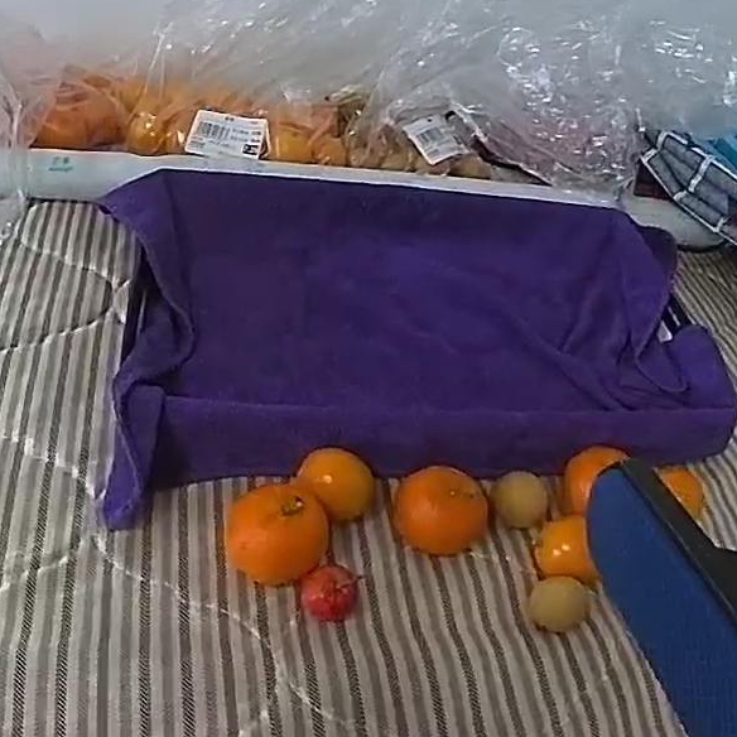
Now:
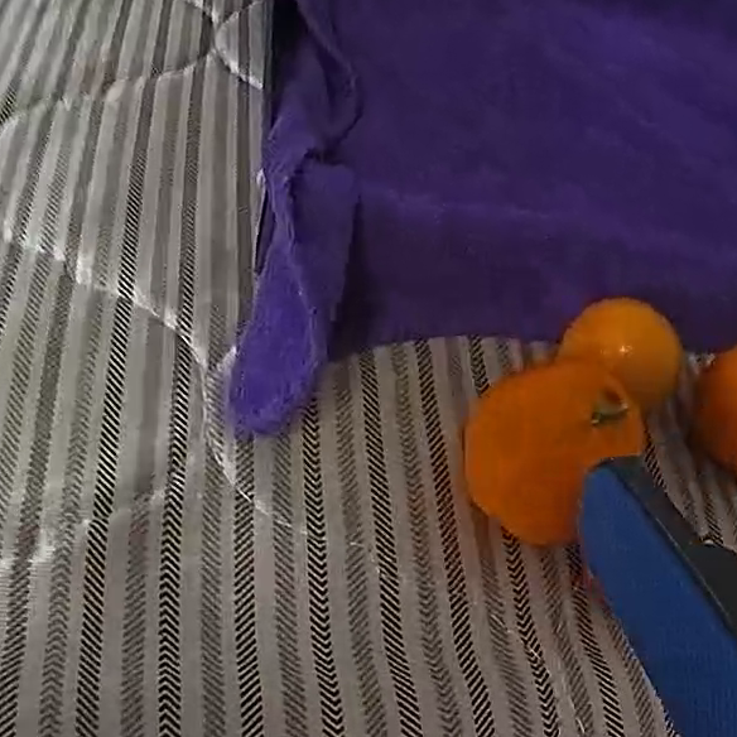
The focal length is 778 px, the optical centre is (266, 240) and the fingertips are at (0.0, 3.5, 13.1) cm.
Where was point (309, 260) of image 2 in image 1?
[132, 439]
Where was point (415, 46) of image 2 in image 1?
[242, 294]
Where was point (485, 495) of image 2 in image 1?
[236, 557]
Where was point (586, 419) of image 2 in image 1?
[275, 512]
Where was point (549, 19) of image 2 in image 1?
[351, 258]
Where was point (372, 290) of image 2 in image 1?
[183, 455]
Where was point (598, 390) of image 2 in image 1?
[289, 497]
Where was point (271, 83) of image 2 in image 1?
[127, 338]
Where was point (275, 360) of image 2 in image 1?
[120, 490]
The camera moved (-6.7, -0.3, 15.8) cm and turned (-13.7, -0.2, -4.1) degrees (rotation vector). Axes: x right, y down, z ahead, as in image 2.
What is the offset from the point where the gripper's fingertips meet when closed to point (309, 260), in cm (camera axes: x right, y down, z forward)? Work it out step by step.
Same point in image 1: (132, 439)
Lens distortion: small
Corrected for the turn = (132, 439) rotated by (13.7, 0.2, 4.1) degrees = (132, 239)
Disparity in x = 132 - 309 = -177 px
Pixels from centre = 132 - 266 = -134 px
Depth = (focal length * move right - pixels from centre * move ahead) / disparity = (778 * (-6.7) - (-134) * 15.8) / (-177) = (-5212.6 - (-2117.2)) / (-177) = -3095.4 / (-177) = 17.5 cm
Right of the camera = (x - centre x) * depth / focal length = (309 - 266) * 17.5 / 778 = 1.0 cm
Down from the camera = (y - centre y) * depth / focal length = (260 - 240) * 17.5 / 778 = 0.4 cm
Offset = (right, down, depth) - fingertips = (1.0, 0.4, 17.5) - (0.0, 3.5, 13.1) = (1.0, -3.1, 4.4) cm
Is that point where the fingertips would close? no
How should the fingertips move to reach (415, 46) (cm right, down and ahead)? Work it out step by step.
Same point in image 1: (242, 294)
Lens distortion: small
Corrected for the turn = (242, 294) rotated by (13.7, 0.2, 4.1) degrees = (247, 105)
Disparity in x = 247 - 415 = -168 px
Pixels from centre = 247 - 266 = -19 px
Depth = (focal length * move right - pixels from centre * move ahead) / disparity = (778 * (-6.7) - (-19) * 15.8) / (-168) = (-5212.6 - (-300.2)) / (-168) = -4912.4 / (-168) = 29.2 cm
Right of the camera: about 5.8 cm
Down from the camera: about -7.6 cm
Offset = (right, down, depth) - fingertips = (5.8, -7.6, 29.2) - (0.0, 3.5, 13.1) = (5.8, -11.1, 16.1) cm
Is that point where the fingertips would close? no
